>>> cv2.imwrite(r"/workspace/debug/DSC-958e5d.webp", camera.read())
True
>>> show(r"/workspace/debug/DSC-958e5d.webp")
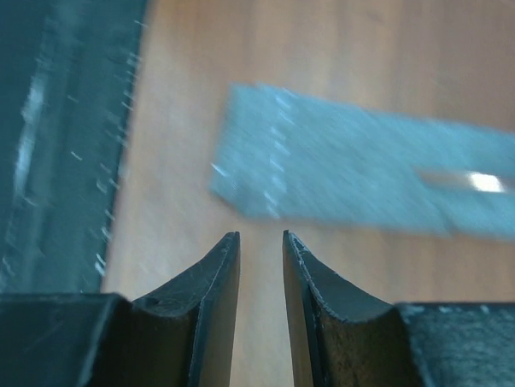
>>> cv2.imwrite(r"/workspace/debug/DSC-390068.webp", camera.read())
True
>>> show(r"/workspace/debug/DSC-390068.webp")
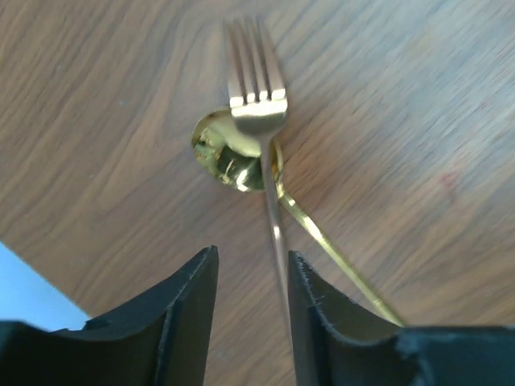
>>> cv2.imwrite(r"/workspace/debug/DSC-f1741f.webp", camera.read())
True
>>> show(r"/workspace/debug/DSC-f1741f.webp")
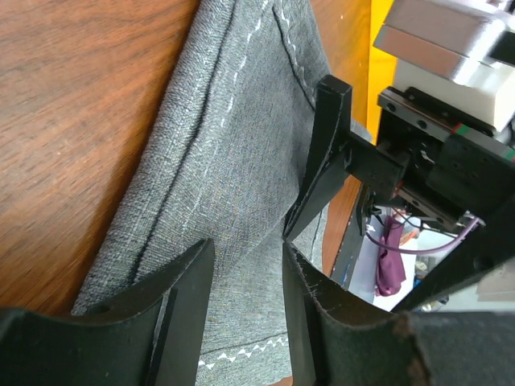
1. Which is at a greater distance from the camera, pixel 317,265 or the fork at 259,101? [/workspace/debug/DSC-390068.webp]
pixel 317,265
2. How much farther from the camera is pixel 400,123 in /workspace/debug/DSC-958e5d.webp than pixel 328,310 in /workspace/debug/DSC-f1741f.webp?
17.1 cm
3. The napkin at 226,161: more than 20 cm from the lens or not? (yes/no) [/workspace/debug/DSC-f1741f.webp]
no
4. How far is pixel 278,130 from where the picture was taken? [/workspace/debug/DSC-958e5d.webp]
23.0 cm
